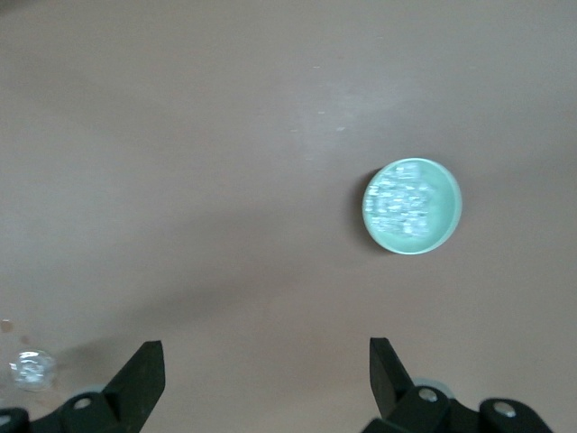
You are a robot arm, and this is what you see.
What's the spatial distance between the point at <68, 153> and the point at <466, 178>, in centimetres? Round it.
Just about 60 cm.
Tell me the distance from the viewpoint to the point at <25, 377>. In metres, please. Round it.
It's roughly 0.55 m from the lens.
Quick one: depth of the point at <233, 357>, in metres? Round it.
Roughly 0.56 m from the viewpoint.
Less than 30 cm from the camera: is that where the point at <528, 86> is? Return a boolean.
False
